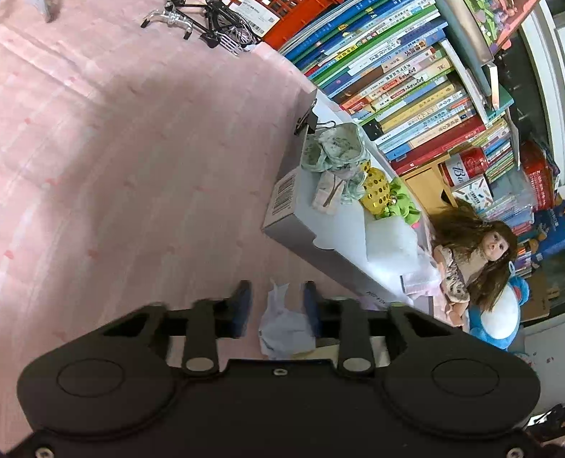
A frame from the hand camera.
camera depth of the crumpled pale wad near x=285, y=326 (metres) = 0.192
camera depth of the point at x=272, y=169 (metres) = 0.241
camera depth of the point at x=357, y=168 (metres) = 0.274
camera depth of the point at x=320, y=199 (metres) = 0.255
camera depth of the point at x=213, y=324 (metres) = 0.078
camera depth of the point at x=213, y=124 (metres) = 0.209
